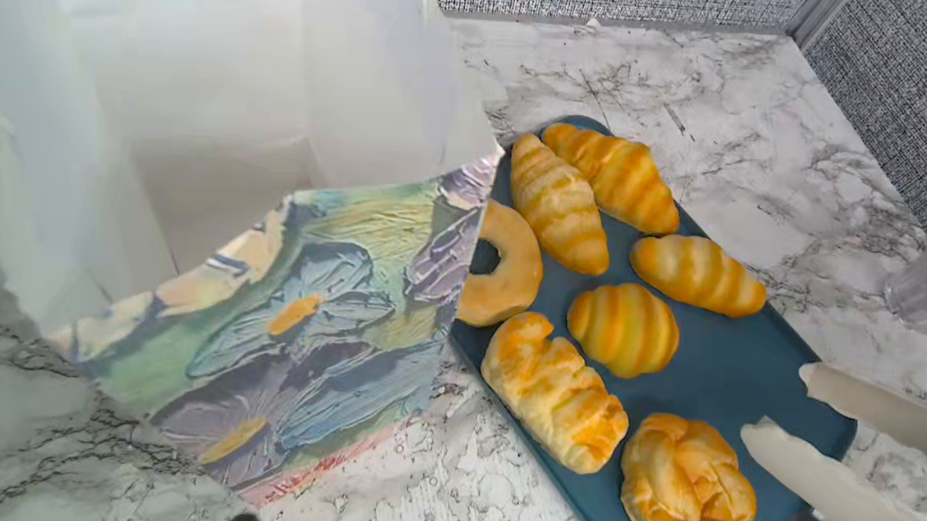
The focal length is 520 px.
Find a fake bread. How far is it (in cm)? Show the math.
Position in the image: (624, 328)
Opposite edges: (581, 294), (669, 361)
Size in the image = √((669 − 581)² + (361 − 294)²) = 111 px
True size ≈ 8.3 cm
Distance = focal length × true size / size in the image = 520 × 8.3 / 111 = 38.9 cm
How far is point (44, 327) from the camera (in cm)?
10.1
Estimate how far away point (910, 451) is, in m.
0.475
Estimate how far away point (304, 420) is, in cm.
24.3
